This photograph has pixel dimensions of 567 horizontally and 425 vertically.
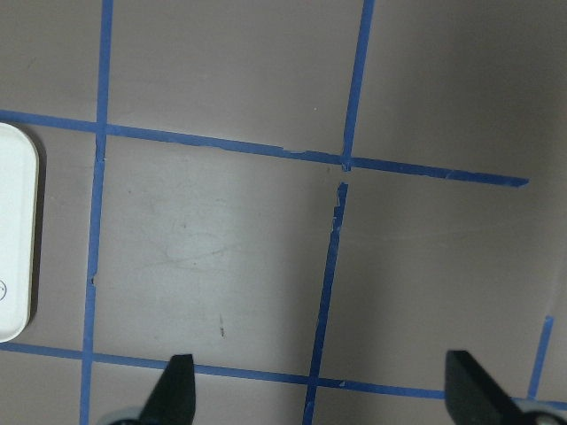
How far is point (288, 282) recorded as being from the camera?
1.395ft

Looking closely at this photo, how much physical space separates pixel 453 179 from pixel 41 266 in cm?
42.5

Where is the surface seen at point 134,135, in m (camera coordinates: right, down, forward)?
(-0.147, -0.076, 0.399)

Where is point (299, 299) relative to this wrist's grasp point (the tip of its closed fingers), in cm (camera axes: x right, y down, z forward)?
(0.1, 3.2, 26.8)

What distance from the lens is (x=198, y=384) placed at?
0.442m

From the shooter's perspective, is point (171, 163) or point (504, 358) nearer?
point (171, 163)

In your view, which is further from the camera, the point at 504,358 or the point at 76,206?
the point at 504,358

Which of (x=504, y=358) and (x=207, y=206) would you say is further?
(x=504, y=358)

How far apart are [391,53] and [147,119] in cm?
24.1

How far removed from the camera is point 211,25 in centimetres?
38.3

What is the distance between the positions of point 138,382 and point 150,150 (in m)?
0.248

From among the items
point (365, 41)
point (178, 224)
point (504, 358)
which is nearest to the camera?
point (365, 41)

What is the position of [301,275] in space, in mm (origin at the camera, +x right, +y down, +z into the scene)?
(16, 64, 424)

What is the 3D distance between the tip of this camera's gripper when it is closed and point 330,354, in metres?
0.296

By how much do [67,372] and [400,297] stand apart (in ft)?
1.188

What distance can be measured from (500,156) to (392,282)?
0.165 meters

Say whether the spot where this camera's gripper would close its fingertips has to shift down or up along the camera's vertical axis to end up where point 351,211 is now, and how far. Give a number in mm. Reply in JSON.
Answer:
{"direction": "up", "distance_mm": 60}

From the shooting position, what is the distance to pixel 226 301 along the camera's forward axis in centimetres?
42.8

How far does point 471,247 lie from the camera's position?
42.1 cm

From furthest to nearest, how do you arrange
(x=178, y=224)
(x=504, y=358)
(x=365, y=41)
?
(x=504, y=358)
(x=178, y=224)
(x=365, y=41)

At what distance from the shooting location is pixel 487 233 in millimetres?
419

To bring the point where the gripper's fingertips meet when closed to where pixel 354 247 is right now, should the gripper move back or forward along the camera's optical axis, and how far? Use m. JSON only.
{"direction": "forward", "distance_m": 0.259}

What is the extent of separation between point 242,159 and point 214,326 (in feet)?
0.579

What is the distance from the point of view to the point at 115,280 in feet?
1.385

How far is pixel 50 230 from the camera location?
1.355 feet

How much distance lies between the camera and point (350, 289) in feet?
1.401

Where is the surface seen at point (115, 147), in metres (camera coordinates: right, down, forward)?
(-0.166, -0.065, 0.400)
